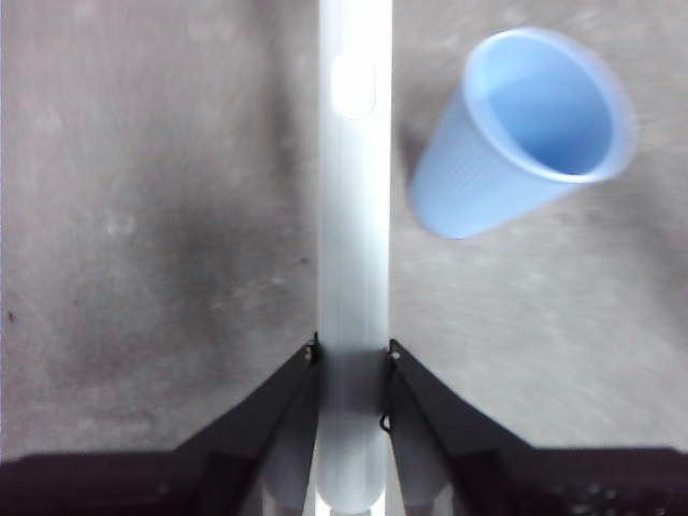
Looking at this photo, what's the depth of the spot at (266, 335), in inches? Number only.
10.5
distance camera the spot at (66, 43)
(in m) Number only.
0.299
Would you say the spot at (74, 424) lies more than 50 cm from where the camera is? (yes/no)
No
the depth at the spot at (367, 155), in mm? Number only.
114
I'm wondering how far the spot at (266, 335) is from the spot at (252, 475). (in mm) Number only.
194
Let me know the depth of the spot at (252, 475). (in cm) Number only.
7.5
